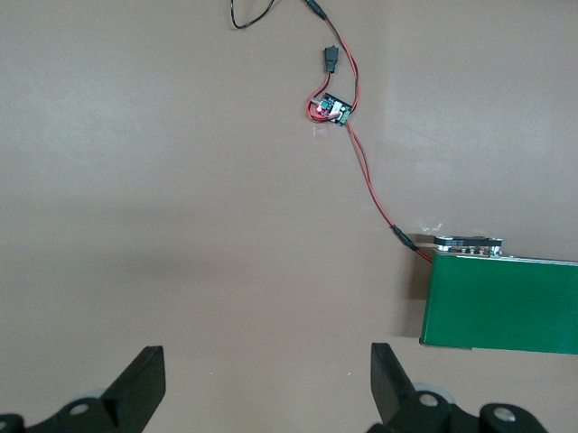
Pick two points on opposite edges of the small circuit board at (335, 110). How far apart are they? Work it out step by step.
Physical size ≈ 5.0 cm
Endpoints: (319, 102), (347, 116)
Apparent size = √((347 - 319)² + (116 - 102)²) = 31 px
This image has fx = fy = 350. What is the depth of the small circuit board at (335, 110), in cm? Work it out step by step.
Depth = focal length · physical size / apparent size = 350 · 5.0 / 31 = 56.5 cm
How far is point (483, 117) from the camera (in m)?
0.571
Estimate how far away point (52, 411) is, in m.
0.633
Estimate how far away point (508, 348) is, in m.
0.558
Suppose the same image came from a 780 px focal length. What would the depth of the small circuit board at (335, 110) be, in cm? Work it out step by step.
Depth = focal length · physical size / apparent size = 780 · 5.0 / 31 = 125.8 cm
